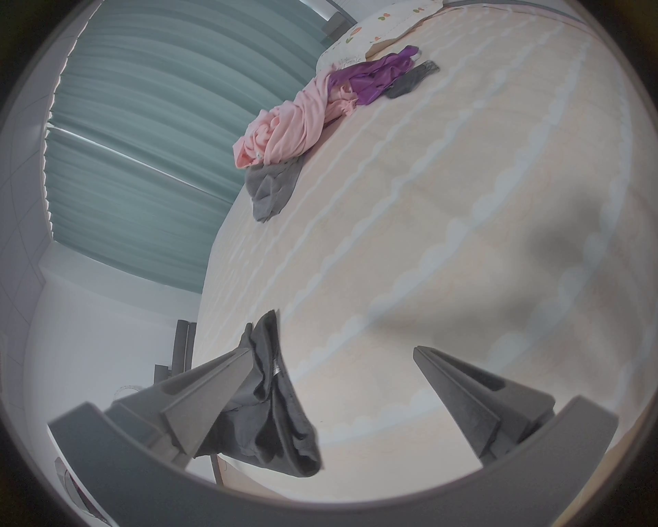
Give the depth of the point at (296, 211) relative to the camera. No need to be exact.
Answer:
30cm
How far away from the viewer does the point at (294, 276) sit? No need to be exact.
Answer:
24cm
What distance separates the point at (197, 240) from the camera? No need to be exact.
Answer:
171cm
